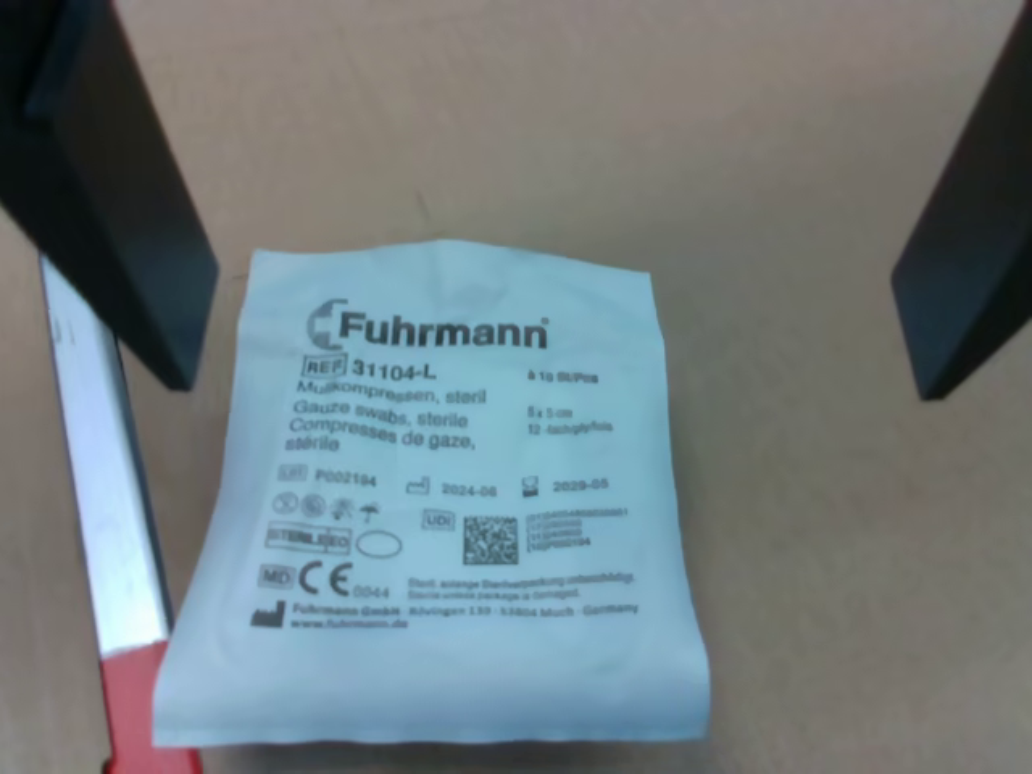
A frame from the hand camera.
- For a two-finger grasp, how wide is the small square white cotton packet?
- approx. 6.8 cm
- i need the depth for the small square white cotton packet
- approx. 14.3 cm
